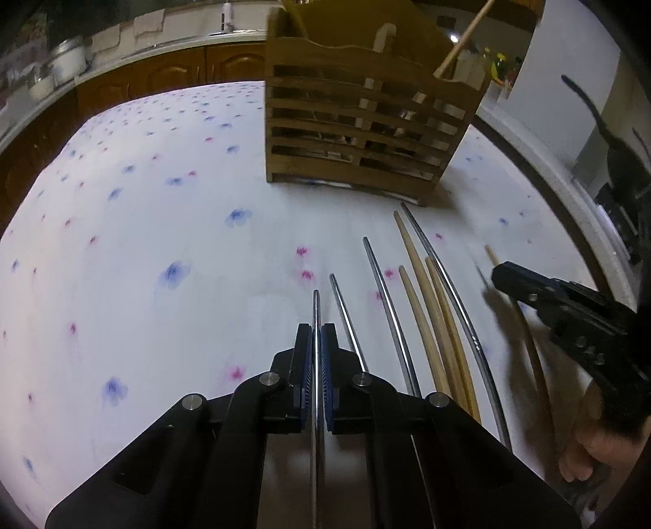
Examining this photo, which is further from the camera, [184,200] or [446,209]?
[446,209]

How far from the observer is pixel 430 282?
16.0 centimetres

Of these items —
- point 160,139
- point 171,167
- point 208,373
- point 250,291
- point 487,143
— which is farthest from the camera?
point 487,143

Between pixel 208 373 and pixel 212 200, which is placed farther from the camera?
pixel 212 200

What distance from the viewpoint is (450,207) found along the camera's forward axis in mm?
210

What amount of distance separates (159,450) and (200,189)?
0.181 meters

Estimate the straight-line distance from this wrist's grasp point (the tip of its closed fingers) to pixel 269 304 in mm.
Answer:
28

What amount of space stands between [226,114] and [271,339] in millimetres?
282

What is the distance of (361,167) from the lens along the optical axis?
17.9cm

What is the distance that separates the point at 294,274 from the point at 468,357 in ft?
0.405

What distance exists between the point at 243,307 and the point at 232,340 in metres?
0.020

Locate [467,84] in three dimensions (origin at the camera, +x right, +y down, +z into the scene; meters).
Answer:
(0.100, -0.120, 0.107)

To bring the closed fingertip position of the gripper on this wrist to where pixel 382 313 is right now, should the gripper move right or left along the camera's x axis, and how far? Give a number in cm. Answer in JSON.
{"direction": "right", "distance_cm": 4.0}

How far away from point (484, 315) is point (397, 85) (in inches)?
6.62

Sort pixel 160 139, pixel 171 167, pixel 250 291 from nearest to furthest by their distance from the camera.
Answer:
pixel 250 291 → pixel 171 167 → pixel 160 139

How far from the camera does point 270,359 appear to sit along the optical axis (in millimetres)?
119

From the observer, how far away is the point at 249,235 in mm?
159

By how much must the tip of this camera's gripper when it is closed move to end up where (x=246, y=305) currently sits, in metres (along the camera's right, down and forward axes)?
(-0.036, -0.014, 0.003)

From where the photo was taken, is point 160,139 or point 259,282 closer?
point 259,282

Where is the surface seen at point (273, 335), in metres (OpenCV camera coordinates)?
(-0.021, 0.035, 0.126)

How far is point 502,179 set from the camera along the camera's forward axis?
0.278 meters

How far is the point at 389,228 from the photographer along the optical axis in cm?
18.1

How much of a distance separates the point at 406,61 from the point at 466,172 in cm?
20.8

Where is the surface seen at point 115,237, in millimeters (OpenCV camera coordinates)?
(-147, -23, 143)

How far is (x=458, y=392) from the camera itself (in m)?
0.117

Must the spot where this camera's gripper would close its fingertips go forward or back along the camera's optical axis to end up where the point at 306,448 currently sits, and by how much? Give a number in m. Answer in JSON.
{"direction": "back", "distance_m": 0.034}

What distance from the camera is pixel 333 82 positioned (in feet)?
0.408
